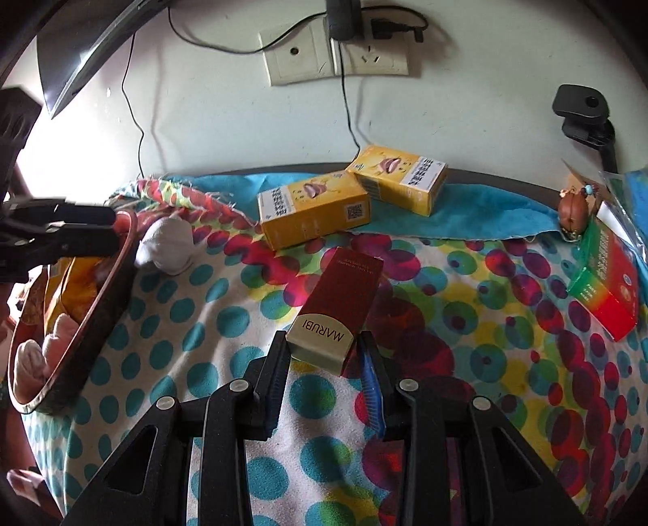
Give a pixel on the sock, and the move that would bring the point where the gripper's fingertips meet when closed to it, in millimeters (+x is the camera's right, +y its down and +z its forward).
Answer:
(166, 247), offset (-133, -60, 50)

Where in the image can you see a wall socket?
(335, 53)

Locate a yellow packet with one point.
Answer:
(76,280)

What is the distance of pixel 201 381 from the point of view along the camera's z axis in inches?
5.22

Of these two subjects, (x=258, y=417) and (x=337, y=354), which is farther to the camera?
(x=337, y=354)

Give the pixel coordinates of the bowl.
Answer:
(102, 307)

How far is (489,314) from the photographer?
0.133 metres

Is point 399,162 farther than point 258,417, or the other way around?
point 399,162

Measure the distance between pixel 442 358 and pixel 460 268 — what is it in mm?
72

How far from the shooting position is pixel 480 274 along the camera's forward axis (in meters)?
0.154

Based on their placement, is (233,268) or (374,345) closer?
(374,345)

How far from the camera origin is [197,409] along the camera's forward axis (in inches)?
2.70

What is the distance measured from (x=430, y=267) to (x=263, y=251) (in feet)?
0.435

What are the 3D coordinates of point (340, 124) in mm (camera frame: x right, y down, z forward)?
(22, -191, 273)

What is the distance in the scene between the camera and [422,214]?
20.1 cm

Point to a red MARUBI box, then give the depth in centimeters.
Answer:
(339, 303), 11.4 centimeters

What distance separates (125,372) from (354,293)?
0.608 feet

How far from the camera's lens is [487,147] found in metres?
0.233

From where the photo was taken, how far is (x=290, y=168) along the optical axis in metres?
0.322

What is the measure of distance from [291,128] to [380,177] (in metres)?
0.170

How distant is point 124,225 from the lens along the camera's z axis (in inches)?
10.81

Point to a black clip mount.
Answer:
(582, 113)

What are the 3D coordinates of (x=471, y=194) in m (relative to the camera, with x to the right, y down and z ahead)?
(0.142, -0.078, 0.199)
